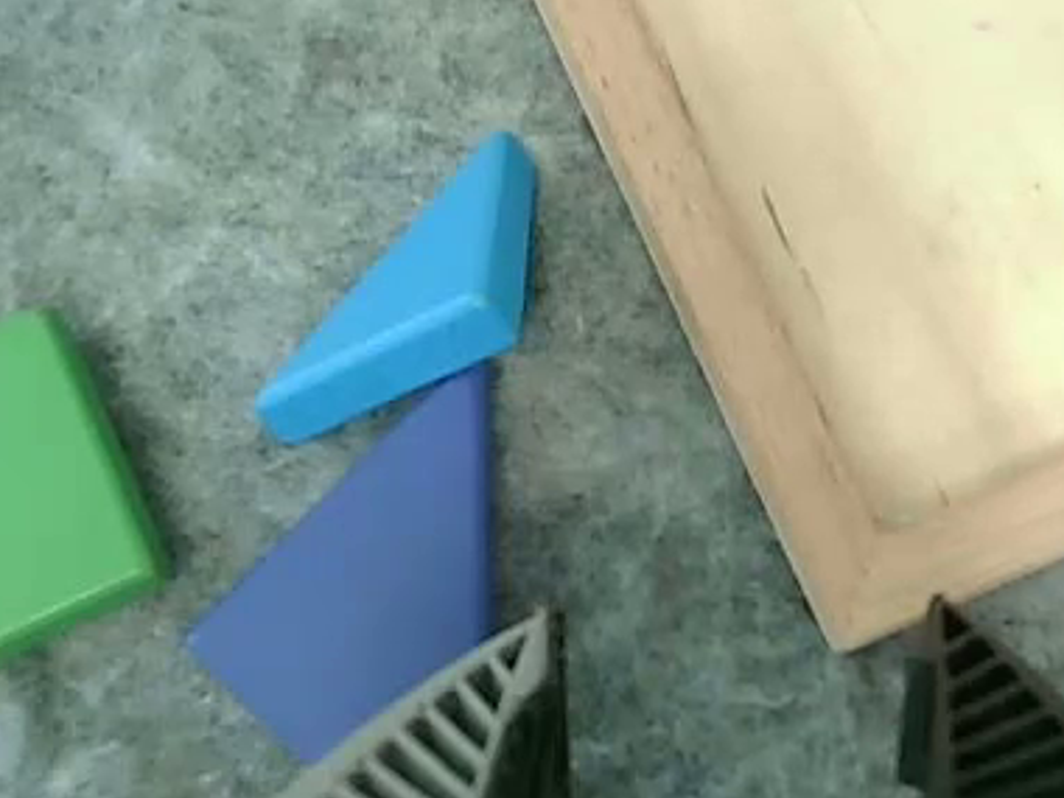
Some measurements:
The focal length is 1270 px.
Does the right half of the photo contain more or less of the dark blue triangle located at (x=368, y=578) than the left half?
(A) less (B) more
A
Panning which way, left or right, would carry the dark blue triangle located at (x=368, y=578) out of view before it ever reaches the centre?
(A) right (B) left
A
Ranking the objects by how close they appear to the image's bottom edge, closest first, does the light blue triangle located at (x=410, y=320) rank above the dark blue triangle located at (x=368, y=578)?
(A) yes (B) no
B
